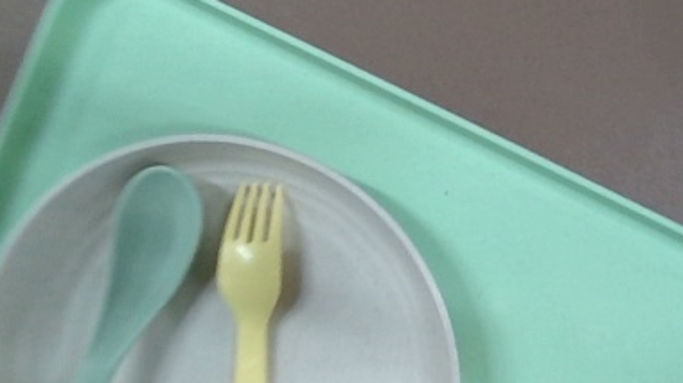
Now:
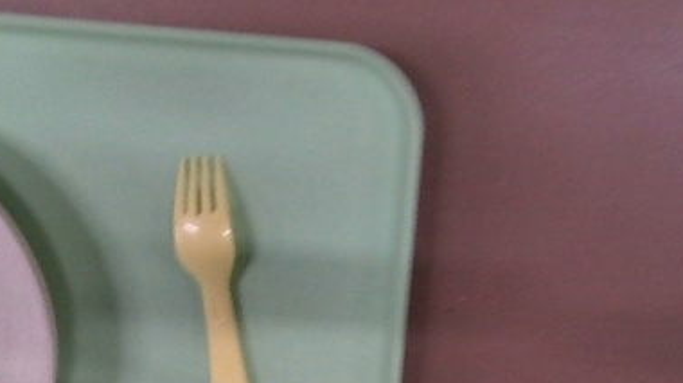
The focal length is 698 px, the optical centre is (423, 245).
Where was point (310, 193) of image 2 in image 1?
out of view
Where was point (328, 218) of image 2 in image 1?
out of view
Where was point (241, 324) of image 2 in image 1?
out of view
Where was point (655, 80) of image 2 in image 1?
out of view
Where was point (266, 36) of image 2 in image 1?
out of view
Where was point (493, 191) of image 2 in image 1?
out of view
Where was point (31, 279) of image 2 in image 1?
out of view
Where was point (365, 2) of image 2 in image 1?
out of view
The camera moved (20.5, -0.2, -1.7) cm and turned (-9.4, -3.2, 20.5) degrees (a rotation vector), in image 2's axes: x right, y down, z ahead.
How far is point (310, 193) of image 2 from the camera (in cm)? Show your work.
Same point in image 1: out of view, so can't triangulate
Depth by eye ≈ 30.0 cm
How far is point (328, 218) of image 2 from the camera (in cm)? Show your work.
Same point in image 1: out of view, so can't triangulate
Depth by eye ≈ 30.3 cm
